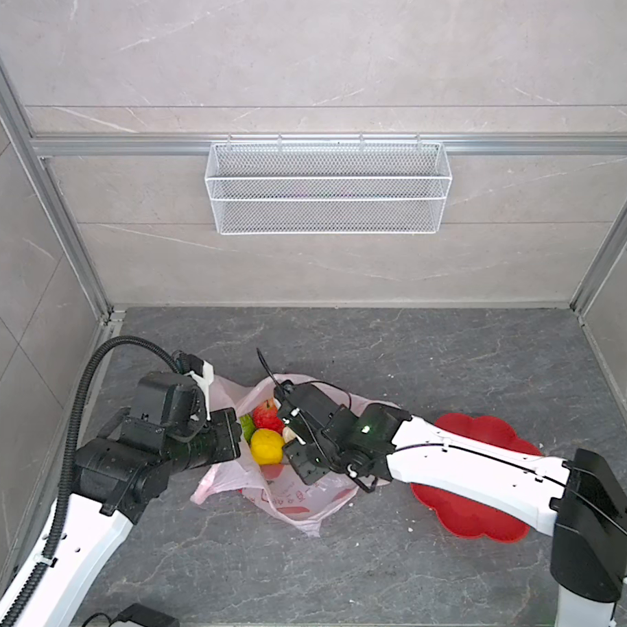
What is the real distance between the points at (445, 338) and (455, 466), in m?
0.68
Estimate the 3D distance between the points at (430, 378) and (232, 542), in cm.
53.2
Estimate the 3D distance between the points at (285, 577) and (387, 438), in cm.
40.8
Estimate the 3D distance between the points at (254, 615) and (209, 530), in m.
0.16
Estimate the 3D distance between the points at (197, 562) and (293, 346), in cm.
50.0
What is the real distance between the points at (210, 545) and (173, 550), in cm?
6.4
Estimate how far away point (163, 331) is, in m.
1.19
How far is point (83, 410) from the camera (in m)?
0.50
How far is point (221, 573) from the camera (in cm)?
83.8
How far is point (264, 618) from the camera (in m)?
0.80
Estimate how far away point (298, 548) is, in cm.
86.6
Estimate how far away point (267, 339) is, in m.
1.17
